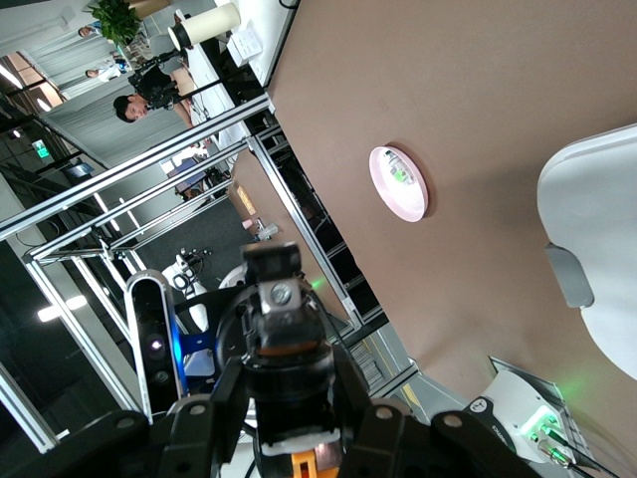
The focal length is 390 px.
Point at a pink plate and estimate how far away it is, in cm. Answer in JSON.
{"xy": [403, 191], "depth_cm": 84.5}
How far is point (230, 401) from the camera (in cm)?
12.7
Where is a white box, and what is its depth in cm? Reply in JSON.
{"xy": [244, 47], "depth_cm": 119.2}
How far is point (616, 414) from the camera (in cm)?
64.4
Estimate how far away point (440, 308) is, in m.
1.033
